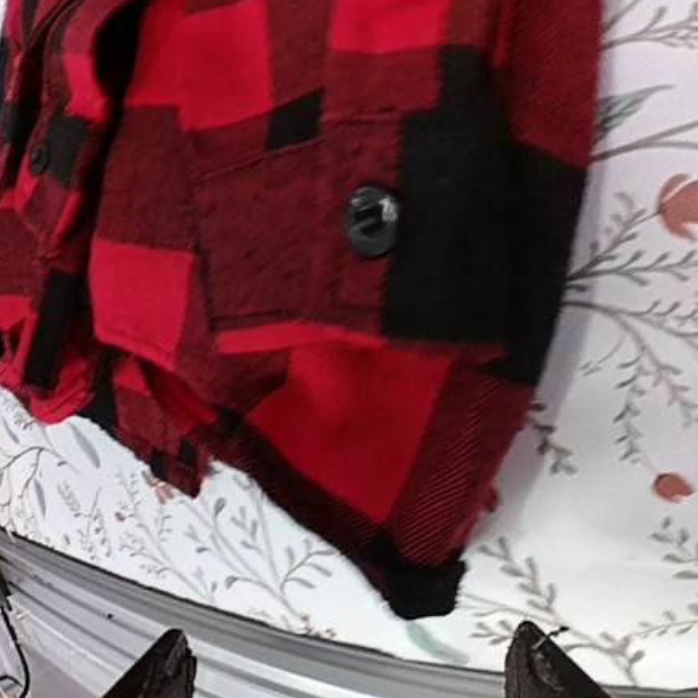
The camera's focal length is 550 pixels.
Which direction along the image's vertical axis must the gripper shift to point at the flannel at pixel (280, 216)?
Up

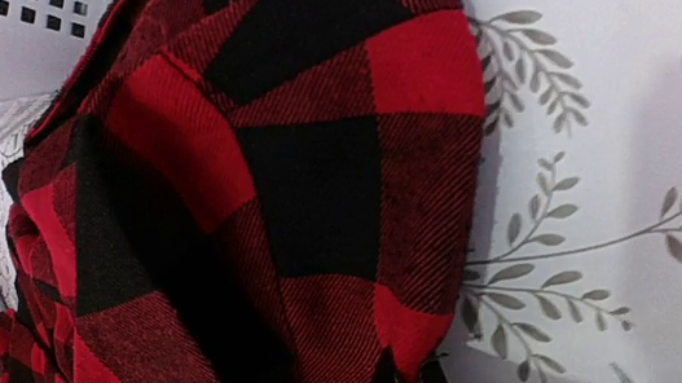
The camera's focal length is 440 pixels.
Which direction along the image's vertical axis must the gripper shift to point at the flannel at pixel (241, 186)?
Up

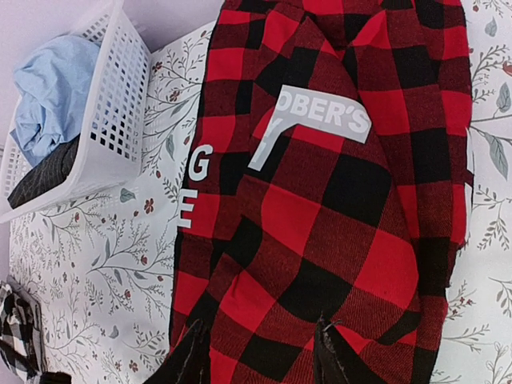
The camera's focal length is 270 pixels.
Which direction along the image's vertical axis must the gripper shift to point at the grey label at pixel (337, 115)?
Up

